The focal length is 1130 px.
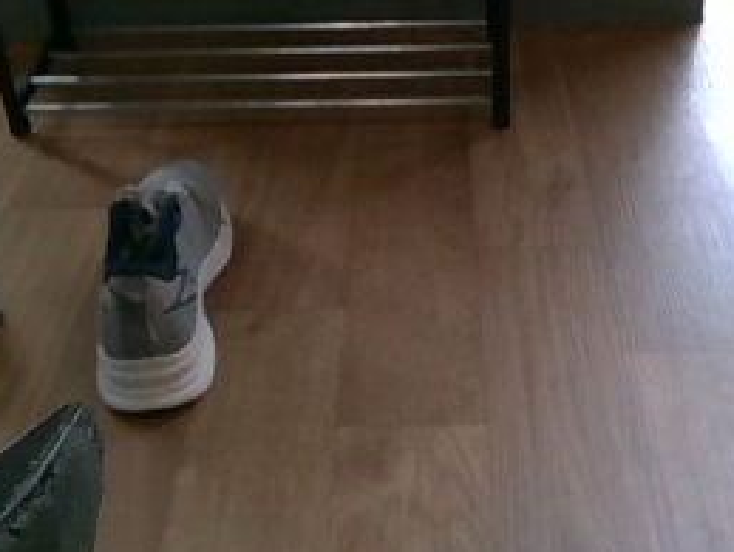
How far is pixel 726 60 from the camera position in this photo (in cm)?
125.6

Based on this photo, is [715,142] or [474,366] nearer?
[474,366]

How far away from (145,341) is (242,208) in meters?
0.26

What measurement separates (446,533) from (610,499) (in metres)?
0.11

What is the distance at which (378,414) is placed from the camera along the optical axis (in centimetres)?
82.9

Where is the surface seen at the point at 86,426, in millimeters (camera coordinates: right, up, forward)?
(-24, -13, 103)

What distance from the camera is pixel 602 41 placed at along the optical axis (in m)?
1.31

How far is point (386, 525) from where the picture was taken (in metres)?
0.75

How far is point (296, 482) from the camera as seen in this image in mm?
785

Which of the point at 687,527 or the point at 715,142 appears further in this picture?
the point at 715,142

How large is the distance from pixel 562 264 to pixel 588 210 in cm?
9.0

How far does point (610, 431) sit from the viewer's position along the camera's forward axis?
0.80m

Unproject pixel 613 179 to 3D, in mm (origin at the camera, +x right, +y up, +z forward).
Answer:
(237, 92, 1063)

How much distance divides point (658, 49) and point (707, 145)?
22.0 cm

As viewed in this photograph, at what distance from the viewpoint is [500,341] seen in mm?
886

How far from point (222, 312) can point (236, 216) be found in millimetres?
140

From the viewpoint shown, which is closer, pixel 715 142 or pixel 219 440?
pixel 219 440

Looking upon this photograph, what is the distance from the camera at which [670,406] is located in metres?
0.82

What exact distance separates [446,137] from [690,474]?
1.596ft

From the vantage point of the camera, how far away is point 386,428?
81.9 cm

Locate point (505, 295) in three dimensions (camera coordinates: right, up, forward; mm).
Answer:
(116, -16, 931)
